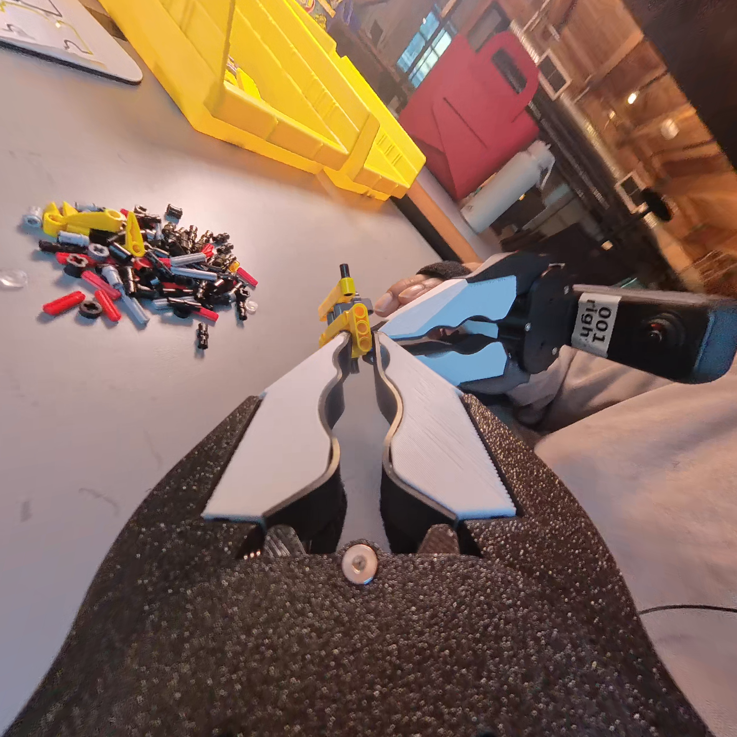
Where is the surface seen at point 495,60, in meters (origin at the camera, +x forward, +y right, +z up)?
(0.792, 0.326, 0.788)

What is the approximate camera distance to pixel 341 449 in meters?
0.20

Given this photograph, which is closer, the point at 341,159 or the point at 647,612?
the point at 647,612

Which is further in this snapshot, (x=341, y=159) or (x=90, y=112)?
(x=341, y=159)

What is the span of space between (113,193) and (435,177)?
96.9cm

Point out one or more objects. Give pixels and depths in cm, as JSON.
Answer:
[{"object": "red bag", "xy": [470, 111], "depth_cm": 84.6}, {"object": "grey table", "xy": [99, 399], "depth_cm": 12.6}]

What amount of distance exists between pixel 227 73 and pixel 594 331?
0.49m

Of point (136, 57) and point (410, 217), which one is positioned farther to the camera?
point (410, 217)

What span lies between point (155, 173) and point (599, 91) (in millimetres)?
7181

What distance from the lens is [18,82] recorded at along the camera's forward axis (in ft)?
0.59

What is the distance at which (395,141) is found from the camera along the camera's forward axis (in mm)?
582

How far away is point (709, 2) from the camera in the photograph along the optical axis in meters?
2.42

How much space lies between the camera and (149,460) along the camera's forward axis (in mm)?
126

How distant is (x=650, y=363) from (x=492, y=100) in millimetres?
982

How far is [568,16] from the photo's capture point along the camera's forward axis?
434.9 cm

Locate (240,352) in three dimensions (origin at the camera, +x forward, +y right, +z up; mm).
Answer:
(186, -77, 9)

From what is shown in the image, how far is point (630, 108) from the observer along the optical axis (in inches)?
182.52

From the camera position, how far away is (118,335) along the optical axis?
14.3 cm
